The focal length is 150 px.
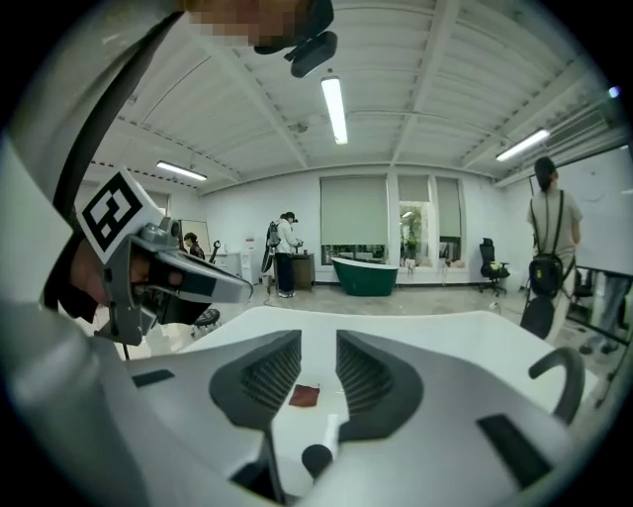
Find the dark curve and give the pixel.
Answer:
(573, 380)

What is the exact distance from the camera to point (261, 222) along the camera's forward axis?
11.833 ft

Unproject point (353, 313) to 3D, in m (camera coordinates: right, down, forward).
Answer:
(0.505, 0.814, 2.015)

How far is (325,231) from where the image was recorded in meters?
3.409

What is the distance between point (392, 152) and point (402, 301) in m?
2.894

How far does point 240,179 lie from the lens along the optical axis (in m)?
3.434

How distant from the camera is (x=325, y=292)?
2.884 metres

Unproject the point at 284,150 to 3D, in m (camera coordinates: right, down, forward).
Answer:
(-0.678, -2.137, 2.603)

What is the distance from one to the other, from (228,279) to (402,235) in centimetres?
356.5

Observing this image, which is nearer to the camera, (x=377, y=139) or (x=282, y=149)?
(x=377, y=139)

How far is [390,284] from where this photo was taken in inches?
97.57

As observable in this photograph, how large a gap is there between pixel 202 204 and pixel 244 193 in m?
1.769

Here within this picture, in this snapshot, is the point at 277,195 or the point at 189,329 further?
the point at 277,195

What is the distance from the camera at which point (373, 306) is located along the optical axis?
218.9 cm

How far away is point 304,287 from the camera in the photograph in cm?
303.6

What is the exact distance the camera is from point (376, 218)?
3169mm

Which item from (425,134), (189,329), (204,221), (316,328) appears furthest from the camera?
(204,221)

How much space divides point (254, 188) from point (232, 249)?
1.751 metres
